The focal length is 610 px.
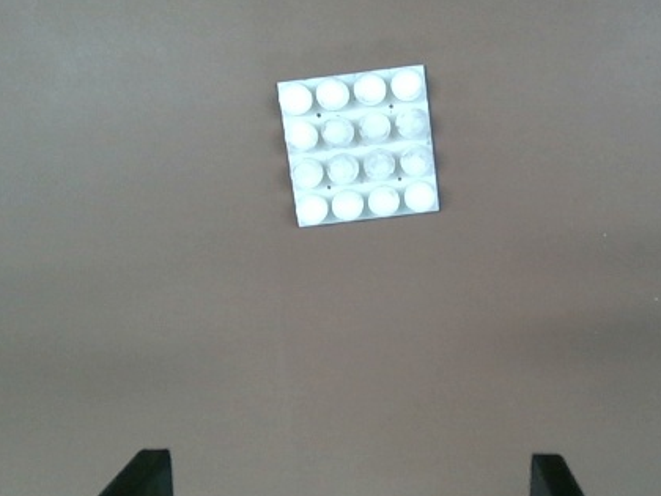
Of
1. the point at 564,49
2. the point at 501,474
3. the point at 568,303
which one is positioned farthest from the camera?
the point at 501,474

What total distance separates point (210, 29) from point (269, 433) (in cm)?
37.4

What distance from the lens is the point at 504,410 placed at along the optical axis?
56.4cm

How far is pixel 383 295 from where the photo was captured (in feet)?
1.834

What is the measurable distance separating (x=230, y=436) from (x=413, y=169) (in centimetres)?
31.0

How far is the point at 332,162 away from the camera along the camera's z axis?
0.528 metres

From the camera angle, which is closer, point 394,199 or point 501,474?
point 394,199

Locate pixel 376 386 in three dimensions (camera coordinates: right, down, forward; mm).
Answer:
(45, 131, 574)

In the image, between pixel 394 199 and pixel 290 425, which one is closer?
pixel 394 199

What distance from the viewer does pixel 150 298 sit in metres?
0.584

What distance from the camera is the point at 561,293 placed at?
1.766 feet

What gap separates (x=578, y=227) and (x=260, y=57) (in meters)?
0.318

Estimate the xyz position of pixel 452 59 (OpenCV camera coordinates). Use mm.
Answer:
(105, -163, 515)

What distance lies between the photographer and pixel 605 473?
56.3 centimetres

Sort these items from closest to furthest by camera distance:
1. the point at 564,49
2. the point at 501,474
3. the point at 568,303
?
the point at 564,49, the point at 568,303, the point at 501,474

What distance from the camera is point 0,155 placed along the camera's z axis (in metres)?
0.575

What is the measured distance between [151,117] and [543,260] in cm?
37.2

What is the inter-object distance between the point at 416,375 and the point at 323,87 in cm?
27.4

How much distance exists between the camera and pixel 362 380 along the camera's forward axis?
1.885 ft

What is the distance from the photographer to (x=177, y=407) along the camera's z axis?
601 millimetres

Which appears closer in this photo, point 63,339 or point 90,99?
point 90,99

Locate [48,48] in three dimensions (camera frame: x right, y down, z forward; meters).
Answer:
(-0.243, -0.174, 0.553)

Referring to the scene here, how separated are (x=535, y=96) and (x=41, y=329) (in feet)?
1.645
